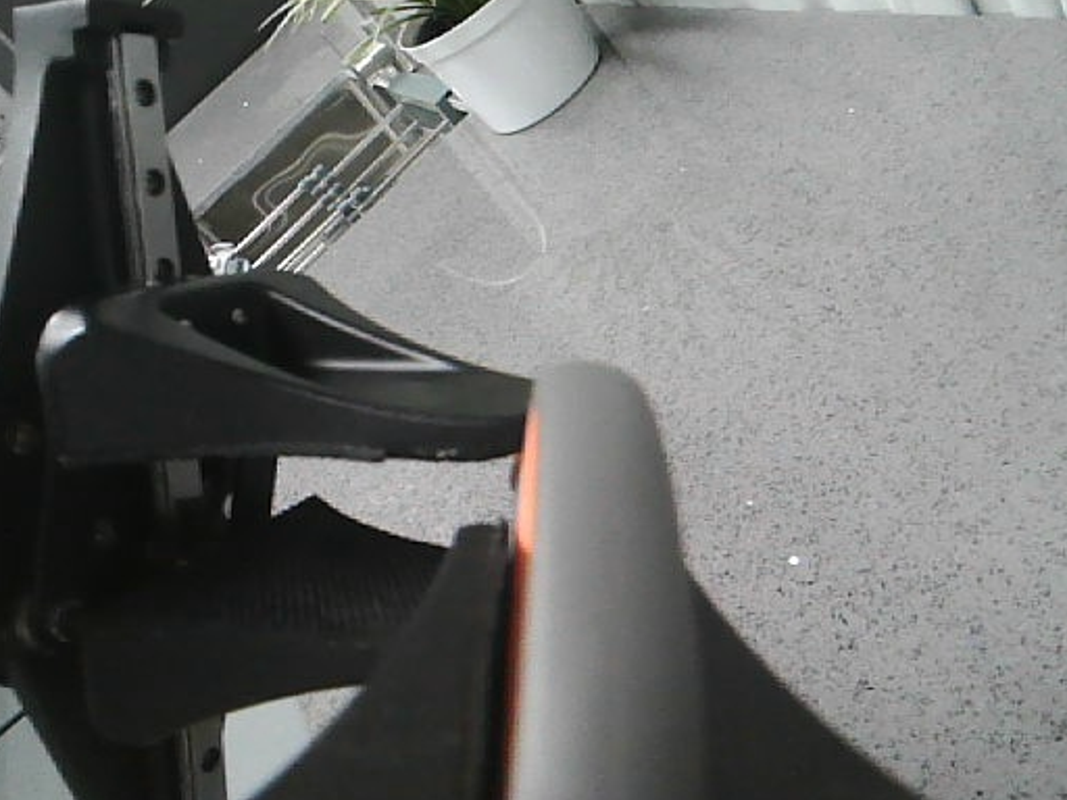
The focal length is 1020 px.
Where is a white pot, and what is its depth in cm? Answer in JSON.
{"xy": [494, 30], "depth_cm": 97.6}
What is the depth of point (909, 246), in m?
0.58
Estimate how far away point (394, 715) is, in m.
0.08
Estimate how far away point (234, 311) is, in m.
0.19
